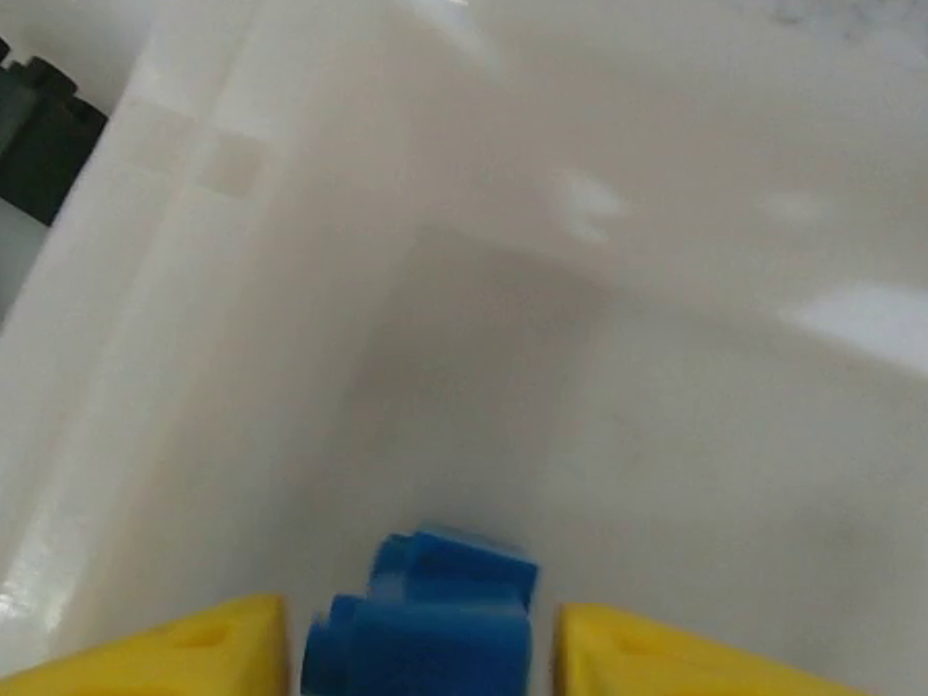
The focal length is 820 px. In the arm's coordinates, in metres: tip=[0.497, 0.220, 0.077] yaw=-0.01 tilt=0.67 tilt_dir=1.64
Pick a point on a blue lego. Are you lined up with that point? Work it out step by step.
Blue lego: pixel (421, 661)
Going straight down, the gripper lands at: (423, 642)
Offset right in the picture ~ 0.001 m
Offset up in the picture ~ 0.000 m
Picture right, in the arm's axes = (cos(yaw), sin(yaw)) = (cos(-0.01), sin(-0.01)) = (1.000, -0.010)
Picture up, in the arm's axes = (-sin(yaw), cos(yaw)) = (0.010, 1.000)
Move = offset right * picture right + offset up * picture up = 0.001 * (1.000, -0.010) + 0.000 * (0.010, 1.000) = (0.001, 0.000) m
New position = tip + move = (0.497, 0.220) + (0.001, 0.000) = (0.498, 0.220) m
Distance to move = sqrt(0.001**2 + 0.000**2) = 0.001 m
Lined up (within 0.02 m)? 0.001 < 0.02, so yes
